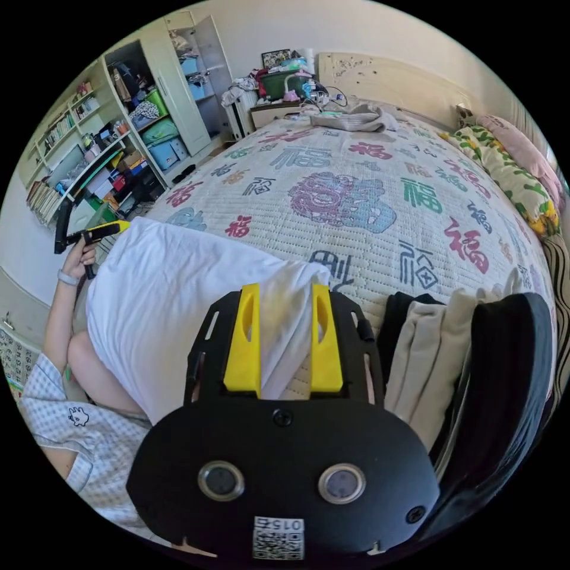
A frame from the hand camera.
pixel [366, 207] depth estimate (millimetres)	258
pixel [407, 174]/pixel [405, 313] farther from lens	pixel [407, 174]
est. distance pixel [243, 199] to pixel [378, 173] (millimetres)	323
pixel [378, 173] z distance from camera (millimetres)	305
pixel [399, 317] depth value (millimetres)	162
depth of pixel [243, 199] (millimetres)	323
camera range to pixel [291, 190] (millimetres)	307
